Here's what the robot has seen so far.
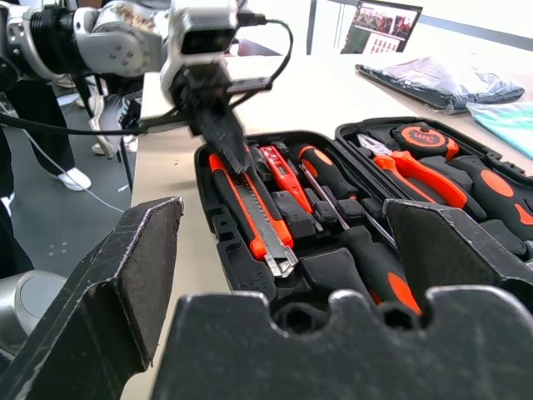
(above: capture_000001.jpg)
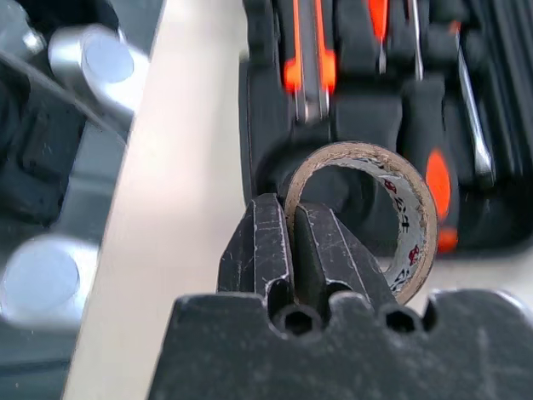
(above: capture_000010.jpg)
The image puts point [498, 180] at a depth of 17 centimeters.
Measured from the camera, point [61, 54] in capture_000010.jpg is 36 centimeters away.
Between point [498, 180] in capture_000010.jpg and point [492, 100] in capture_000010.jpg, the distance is 4 centimeters.
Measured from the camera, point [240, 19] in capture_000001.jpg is 24 centimeters away.
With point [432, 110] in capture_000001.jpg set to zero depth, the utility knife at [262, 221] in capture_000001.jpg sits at -25 centimeters.
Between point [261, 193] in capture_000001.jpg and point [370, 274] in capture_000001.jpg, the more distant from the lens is point [261, 193] in capture_000001.jpg.
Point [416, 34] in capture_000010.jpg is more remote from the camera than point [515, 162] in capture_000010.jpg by 3 centimeters.
